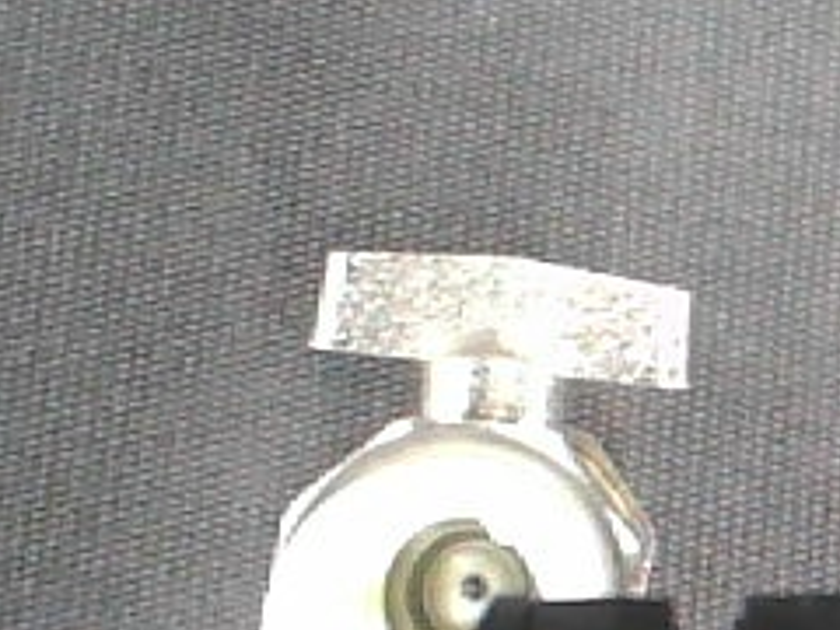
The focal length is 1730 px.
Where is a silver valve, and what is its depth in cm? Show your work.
Position in the image: (481, 498)
Edge pixels: (302, 497), (650, 558)
Span in pixels = √((650 - 302)² + (558 - 497)²) = 353 px
Actual span ≈ 3.9 cm
Depth = focal length × actual span / span in pixels = 1730 × 3.9 / 353 = 19.1 cm
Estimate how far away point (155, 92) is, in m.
0.274
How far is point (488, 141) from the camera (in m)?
0.276
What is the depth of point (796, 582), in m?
0.259
